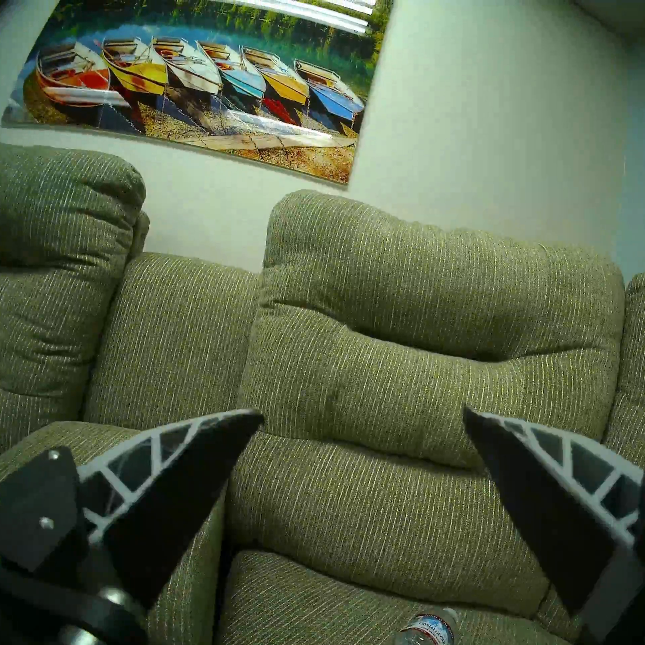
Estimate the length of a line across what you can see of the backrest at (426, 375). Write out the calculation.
Physical size ≈ 63.1 cm
Edges: (381, 589), (458, 230)
Size in pixels = √((458 − 381)² + (589 − 230)²) = 367 px
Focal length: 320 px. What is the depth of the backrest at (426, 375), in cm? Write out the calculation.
Depth = focal length × physical size / size in pixels = 320 × 63.1 / 367 = 55.0 cm
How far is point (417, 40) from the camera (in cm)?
96.0
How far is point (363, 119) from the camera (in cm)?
96.7
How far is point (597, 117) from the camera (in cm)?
114.2
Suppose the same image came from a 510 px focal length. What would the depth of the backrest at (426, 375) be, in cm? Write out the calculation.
Depth = focal length × physical size / size in pixels = 510 × 63.1 / 367 = 87.7 cm
